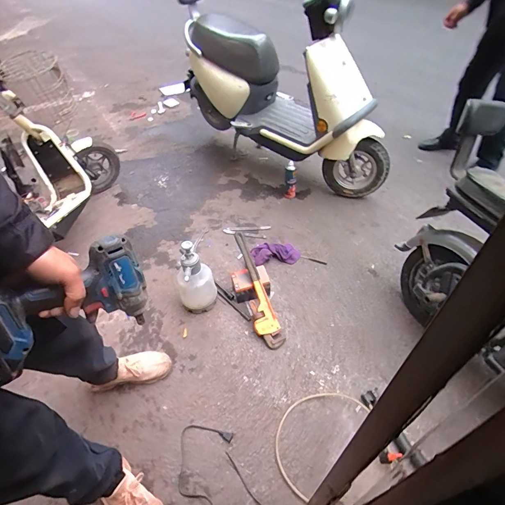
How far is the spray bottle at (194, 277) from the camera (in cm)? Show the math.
Opposite edges: (185, 240), (203, 312)
Real size ≈ 29.7 cm
Size in pixels = √((203 - 185)² + (312 - 240)²) = 74 px
Focal length ≈ 320 px
Distance = focal length · real size / size in pixels = 320 · 29.7 / 74 = 128.4 cm
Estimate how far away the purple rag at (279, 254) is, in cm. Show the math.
Opposite edges: (250, 254), (300, 252)
Real size ≈ 24.3 cm
Size in pixels = √((300 - 250)² + (254 - 252)²) = 50 px
Distance = focal length · real size / size in pixels = 320 · 24.3 / 50 = 155.5 cm
